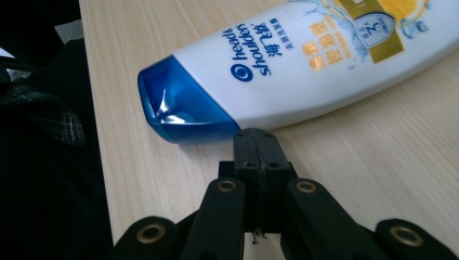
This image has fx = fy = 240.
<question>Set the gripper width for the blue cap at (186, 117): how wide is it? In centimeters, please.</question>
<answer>Around 3.0 cm.</answer>
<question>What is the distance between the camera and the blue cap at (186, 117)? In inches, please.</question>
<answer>Around 4.3 in.</answer>
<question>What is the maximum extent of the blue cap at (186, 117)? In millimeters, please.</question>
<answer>Around 48 mm.</answer>
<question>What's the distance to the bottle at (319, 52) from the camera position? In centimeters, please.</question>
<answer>Around 10.5 cm.</answer>
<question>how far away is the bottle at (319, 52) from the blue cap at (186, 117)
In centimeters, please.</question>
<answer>Around 6.7 cm.</answer>
